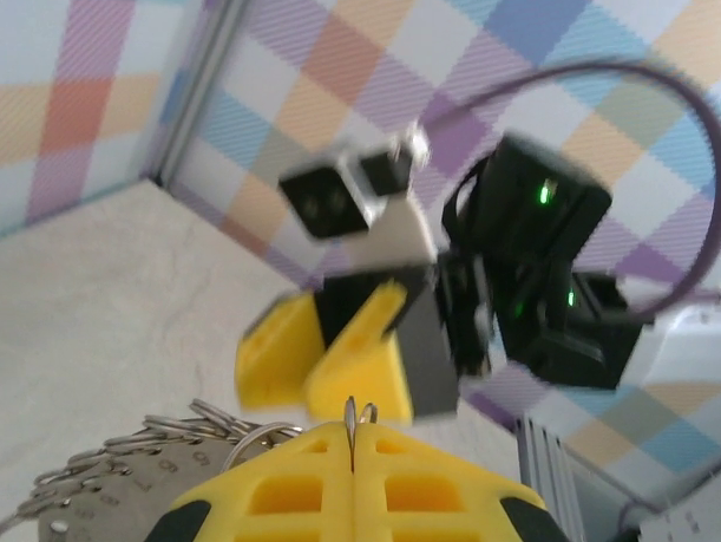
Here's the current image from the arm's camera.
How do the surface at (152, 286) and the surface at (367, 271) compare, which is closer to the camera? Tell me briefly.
The surface at (367, 271).
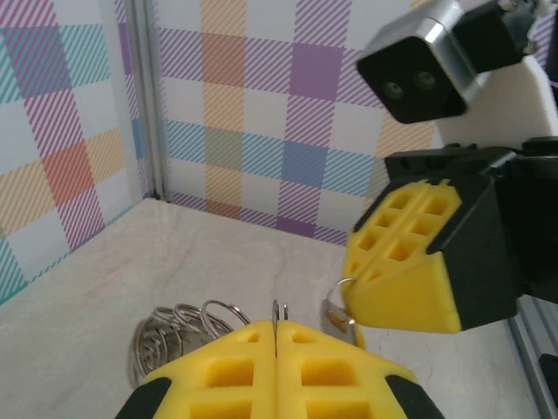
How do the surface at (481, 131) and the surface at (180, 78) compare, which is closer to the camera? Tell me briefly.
The surface at (481, 131).
